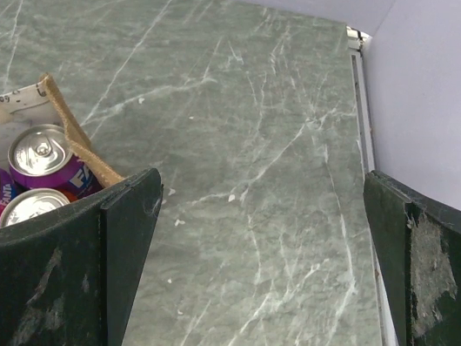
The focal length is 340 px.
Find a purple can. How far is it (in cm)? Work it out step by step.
Location: (43, 162)
Endpoints: (23, 133), (67, 196)
Span in the image = √((67 − 23)² + (196 − 133)²) = 77 px
Actual span ≈ 7.5 cm
Depth = focal length × actual span / span in the image = 340 × 7.5 / 77 = 33.1 cm
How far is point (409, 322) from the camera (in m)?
0.10
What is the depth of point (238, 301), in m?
0.40
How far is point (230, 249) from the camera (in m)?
0.42
